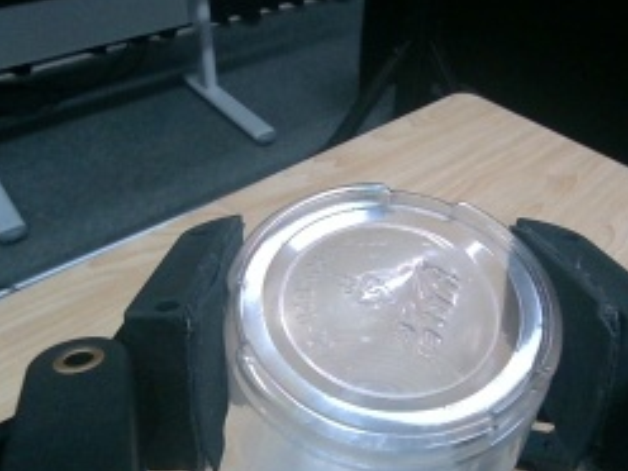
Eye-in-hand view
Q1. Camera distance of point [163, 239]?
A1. It's about 0.47 m away.

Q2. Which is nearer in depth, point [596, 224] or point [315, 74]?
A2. Point [596, 224] is in front.

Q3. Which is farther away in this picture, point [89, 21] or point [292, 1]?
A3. Farther: point [292, 1]

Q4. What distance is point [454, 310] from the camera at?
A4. That's 0.08 m.

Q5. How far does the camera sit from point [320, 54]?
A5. 2.18 m.

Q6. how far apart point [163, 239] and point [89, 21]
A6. Straight line: 1.31 m.

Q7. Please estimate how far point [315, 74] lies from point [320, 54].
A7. approx 0.19 m

